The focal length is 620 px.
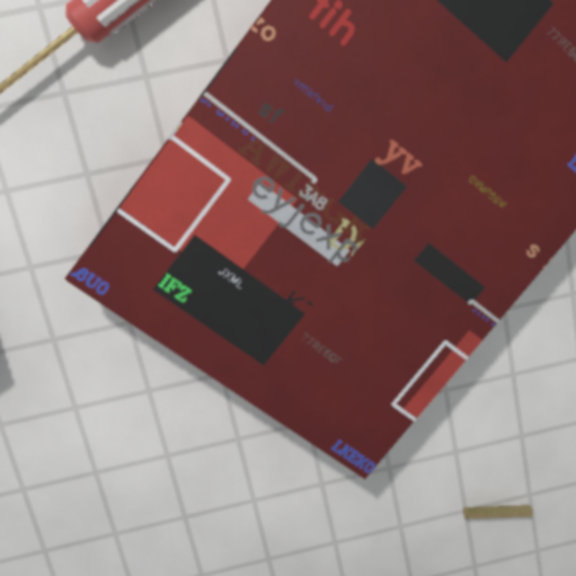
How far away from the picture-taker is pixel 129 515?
32.2 cm

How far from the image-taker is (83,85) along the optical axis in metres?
0.260

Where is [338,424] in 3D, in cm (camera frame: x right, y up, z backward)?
(2.3, -6.0, -27.7)

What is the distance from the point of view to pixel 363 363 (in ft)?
0.885

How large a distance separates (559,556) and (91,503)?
0.251 m

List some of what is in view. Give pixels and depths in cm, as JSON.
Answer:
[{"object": "book", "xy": [393, 146], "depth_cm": 24.3}]

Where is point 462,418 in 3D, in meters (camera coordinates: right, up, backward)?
(0.089, -0.066, -0.318)

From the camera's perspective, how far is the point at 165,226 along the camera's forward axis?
247 millimetres

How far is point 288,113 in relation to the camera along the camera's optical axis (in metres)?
0.237

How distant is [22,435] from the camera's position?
305 millimetres

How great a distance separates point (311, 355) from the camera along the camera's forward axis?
0.267m

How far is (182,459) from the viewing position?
12.38 inches

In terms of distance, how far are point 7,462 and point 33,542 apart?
1.78 inches
